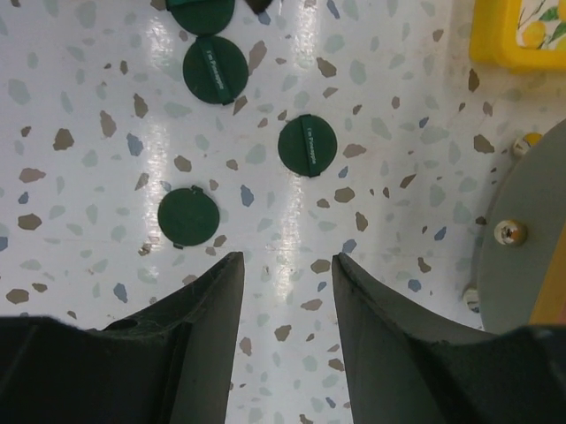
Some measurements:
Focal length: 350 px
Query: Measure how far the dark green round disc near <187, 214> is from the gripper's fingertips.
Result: 17.8 centimeters
